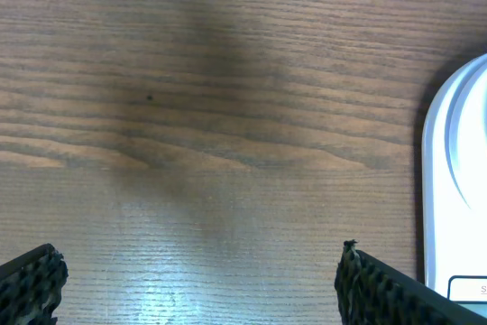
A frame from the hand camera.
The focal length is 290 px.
### In the gripper's own coordinates, how far up or down is the white digital scale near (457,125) from its approach axis? Reply in plain English.
To line the gripper up with the white digital scale in its own frame, it must move 0.4 in up.

### What distance along the pointing axis separates the jaws from the white digital scale? Reply in plain English.
Counting only the direction the gripper points, the white digital scale is ahead of the jaw tips by 4.5 in.

### Sideways, where's the white digital scale compared to the fingertips? Reply in plain English.
The side offset from the fingertips to the white digital scale works out to 6.7 in right.

